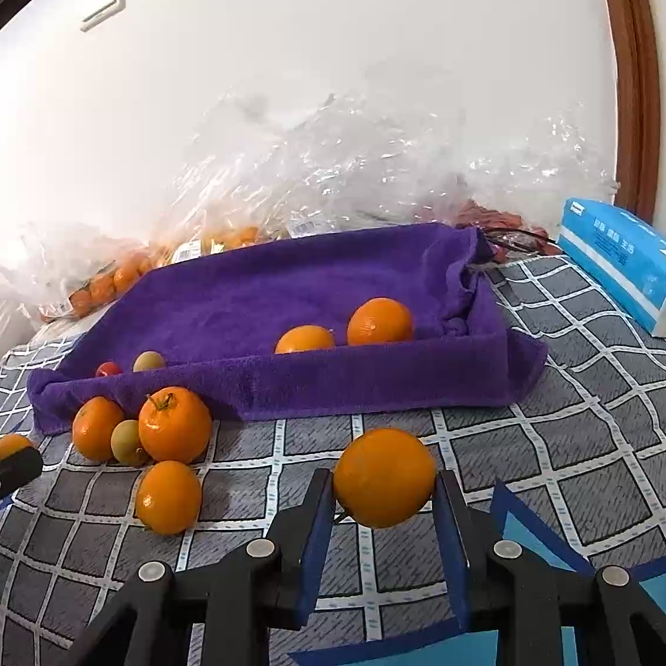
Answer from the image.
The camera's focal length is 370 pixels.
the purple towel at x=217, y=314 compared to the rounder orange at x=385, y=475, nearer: the rounder orange
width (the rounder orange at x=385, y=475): 3.1 centimeters
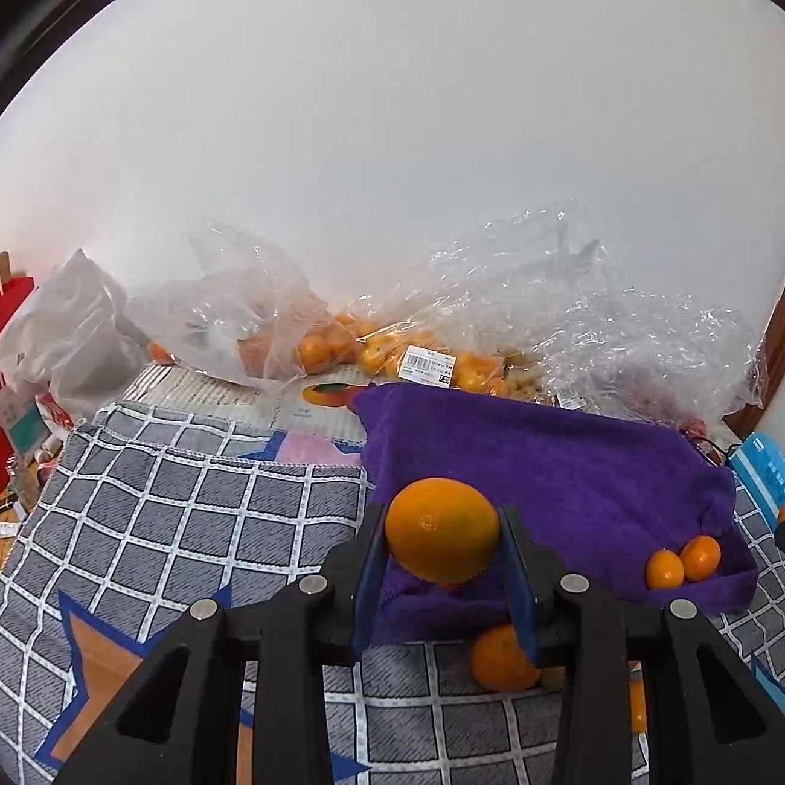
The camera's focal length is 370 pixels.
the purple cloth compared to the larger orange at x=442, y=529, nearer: the larger orange
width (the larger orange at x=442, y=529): 3.3 centimeters
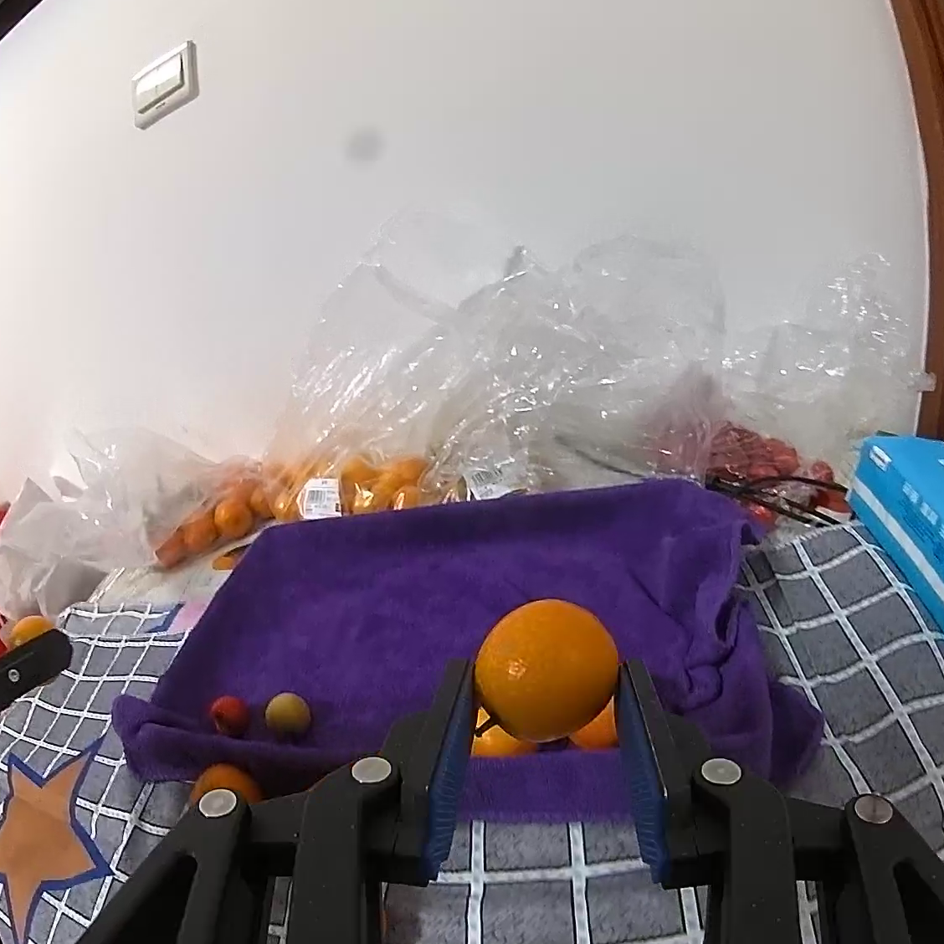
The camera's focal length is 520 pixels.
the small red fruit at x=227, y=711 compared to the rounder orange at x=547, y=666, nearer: the rounder orange
